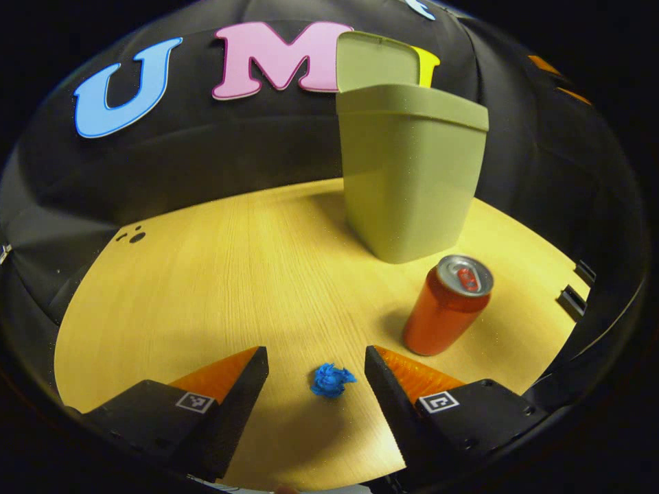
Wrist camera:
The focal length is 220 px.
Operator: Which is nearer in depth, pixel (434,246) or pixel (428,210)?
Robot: The closer one is pixel (428,210).
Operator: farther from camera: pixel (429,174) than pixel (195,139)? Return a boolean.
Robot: false
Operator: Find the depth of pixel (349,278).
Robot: 0.304 m from the camera.
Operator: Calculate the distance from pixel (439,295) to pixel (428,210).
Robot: I'd say 0.170 m.
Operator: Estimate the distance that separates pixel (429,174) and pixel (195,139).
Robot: That's roughly 0.490 m.
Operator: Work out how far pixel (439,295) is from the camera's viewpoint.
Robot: Pixel (439,295) sits about 0.150 m away.
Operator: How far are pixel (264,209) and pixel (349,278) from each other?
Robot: Straight line: 0.307 m.
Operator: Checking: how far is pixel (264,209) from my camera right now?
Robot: Somewhere near 0.500 m.
